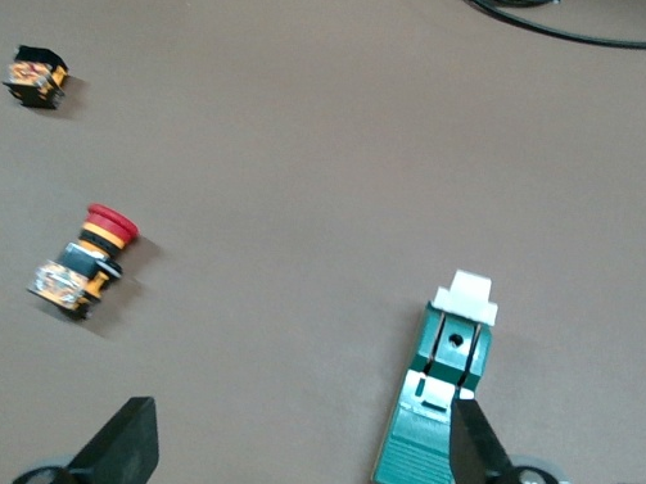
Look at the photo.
measured distance the spot at pixel (438, 68) to the spot at pixel (577, 150) (mm): 142
more distant of the spot at pixel (114, 321) / the spot at pixel (438, 68): spot at pixel (438, 68)
Euclidean the spot at pixel (243, 348)–the spot at pixel (375, 456) (mm): 113
the spot at pixel (127, 249) camera distance (mm): 382
which nearer the spot at pixel (577, 150) or the spot at pixel (375, 456): spot at pixel (375, 456)
the spot at pixel (82, 284) depth from viewpoint (mm): 342
depth of the spot at pixel (243, 348) (mm): 346
spatial distance the spot at pixel (82, 284) to the spot at pixel (127, 249) (mm): 48
